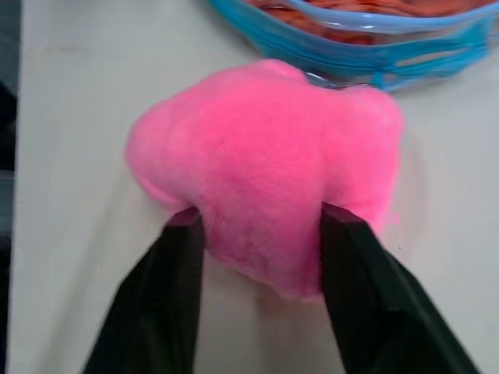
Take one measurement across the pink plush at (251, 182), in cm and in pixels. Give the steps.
Physical span ≈ 6.3 cm
Edges: (205, 234), (335, 90)
Apparent span = sqrt((335 - 205)^2 + (234 - 90)^2) = 194 px
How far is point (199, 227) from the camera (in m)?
0.082
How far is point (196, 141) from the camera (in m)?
0.084
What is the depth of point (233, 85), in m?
0.092
